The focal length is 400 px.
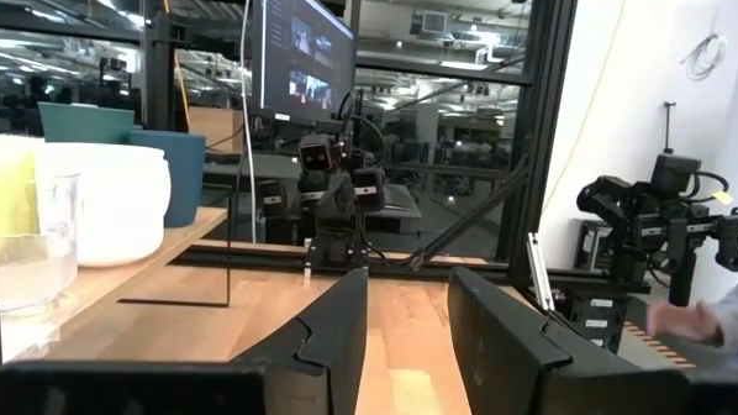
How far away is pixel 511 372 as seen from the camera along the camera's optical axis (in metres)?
0.067

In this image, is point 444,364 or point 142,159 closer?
point 142,159

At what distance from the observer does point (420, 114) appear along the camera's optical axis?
3.187m

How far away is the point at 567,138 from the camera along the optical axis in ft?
8.609

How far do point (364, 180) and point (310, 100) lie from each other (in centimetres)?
65.6

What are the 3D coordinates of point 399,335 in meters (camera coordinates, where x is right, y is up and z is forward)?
(0.041, -0.175, 0.544)

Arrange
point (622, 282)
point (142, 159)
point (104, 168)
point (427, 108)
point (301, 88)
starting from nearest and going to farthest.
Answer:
1. point (104, 168)
2. point (142, 159)
3. point (622, 282)
4. point (301, 88)
5. point (427, 108)

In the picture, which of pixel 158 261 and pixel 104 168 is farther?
pixel 158 261

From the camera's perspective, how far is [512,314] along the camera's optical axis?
7.4cm

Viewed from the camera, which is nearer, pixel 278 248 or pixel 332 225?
pixel 332 225

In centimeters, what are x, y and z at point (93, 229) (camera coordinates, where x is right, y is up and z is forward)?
(-20.4, -1.6, 29.4)

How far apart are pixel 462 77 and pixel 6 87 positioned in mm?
3315

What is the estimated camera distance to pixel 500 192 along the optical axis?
0.750 m

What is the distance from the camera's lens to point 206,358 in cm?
45.2

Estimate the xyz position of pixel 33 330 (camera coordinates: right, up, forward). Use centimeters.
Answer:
(-18.3, -6.7, 21.6)

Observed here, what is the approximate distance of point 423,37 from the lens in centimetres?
330.5

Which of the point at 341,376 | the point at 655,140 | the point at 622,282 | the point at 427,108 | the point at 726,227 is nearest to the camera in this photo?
the point at 341,376

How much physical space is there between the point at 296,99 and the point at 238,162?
0.912ft

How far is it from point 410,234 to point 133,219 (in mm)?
895

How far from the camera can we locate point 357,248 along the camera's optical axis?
2.593 feet

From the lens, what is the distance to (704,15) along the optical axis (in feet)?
8.122

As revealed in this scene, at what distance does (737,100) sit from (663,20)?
66.0 centimetres

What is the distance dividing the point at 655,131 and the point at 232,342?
3018mm
